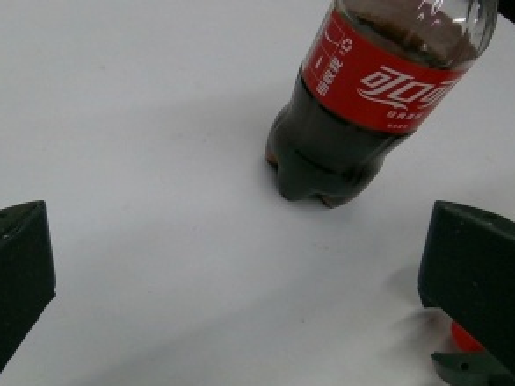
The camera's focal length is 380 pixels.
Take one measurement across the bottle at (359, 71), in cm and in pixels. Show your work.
Physical size ≈ 5.7 cm
Opposite edges: (318, 35), (418, 123)
Apparent size = √((418 − 318)² + (123 − 35)²) = 133 px
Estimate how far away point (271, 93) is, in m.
0.270
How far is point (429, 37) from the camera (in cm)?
13.5
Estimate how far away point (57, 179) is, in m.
0.196
